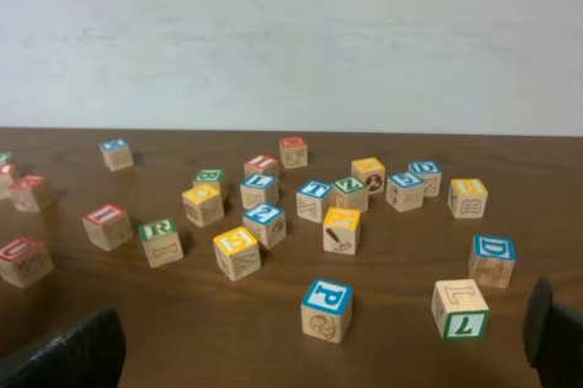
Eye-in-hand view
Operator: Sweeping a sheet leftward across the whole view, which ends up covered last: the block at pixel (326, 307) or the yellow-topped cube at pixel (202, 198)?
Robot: the yellow-topped cube
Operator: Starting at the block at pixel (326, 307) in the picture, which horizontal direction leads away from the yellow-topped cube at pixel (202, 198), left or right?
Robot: right
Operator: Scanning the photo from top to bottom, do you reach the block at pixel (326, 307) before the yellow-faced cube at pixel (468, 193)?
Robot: no
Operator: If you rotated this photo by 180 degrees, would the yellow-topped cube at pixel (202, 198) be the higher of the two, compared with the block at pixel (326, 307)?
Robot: no
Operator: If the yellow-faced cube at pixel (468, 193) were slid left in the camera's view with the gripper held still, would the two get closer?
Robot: yes
